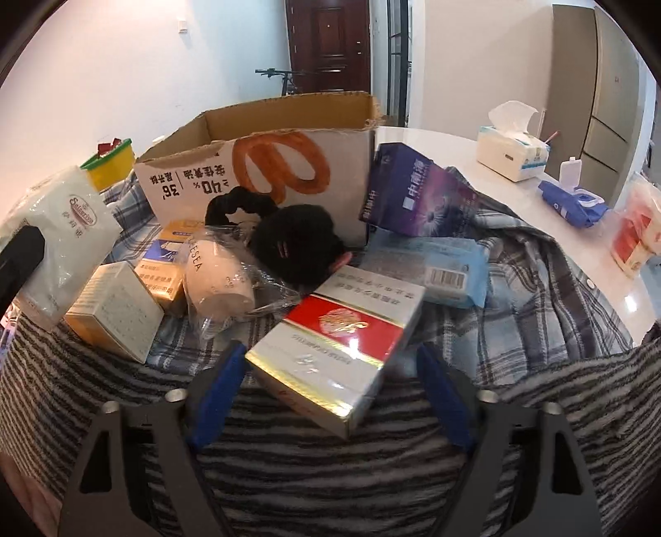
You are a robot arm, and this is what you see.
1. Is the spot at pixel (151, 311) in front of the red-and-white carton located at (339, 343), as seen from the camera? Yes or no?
No
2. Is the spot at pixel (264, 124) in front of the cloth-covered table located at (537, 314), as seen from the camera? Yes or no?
No
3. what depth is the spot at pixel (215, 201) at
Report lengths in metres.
0.147 metres
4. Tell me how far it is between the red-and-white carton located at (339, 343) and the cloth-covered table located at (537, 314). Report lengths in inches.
5.3 inches
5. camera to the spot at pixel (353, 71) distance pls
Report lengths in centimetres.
289.6 centimetres
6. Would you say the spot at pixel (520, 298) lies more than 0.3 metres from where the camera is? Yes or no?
No
